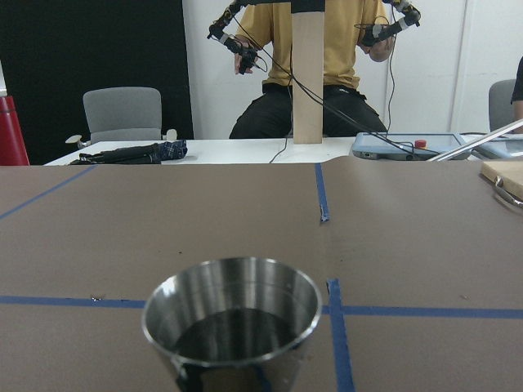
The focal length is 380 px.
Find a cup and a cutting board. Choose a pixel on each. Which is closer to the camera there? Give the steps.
Cup: at (230, 324), depth ≈ 12.2 cm
Cutting board: at (509, 171), depth ≈ 50.9 cm
Compare the depths: 12.2 < 50.9
Closer to the camera: cup
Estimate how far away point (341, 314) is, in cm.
27.8
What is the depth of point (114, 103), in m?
2.246
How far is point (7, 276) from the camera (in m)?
0.346
